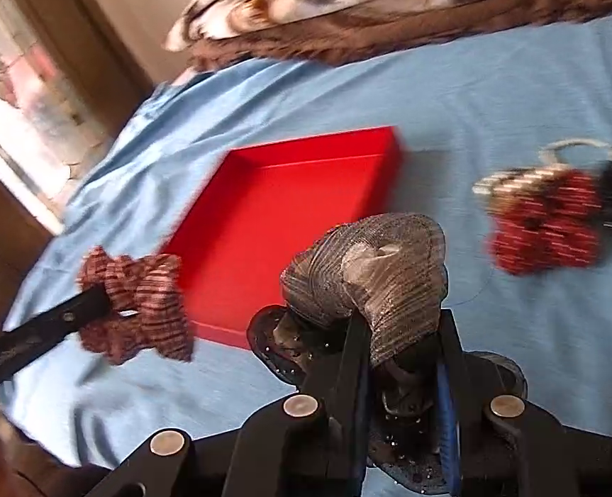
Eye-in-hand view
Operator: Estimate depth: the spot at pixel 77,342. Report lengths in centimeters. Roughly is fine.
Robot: 51cm
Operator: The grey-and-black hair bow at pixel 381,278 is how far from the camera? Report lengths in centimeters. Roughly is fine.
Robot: 11cm
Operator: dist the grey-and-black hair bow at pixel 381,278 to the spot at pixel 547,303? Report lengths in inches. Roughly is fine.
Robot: 8in
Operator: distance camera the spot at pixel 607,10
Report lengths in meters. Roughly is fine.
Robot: 0.41m
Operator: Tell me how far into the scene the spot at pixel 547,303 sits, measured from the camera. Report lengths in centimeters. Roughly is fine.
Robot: 25cm
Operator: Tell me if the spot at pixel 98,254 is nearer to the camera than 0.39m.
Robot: Yes
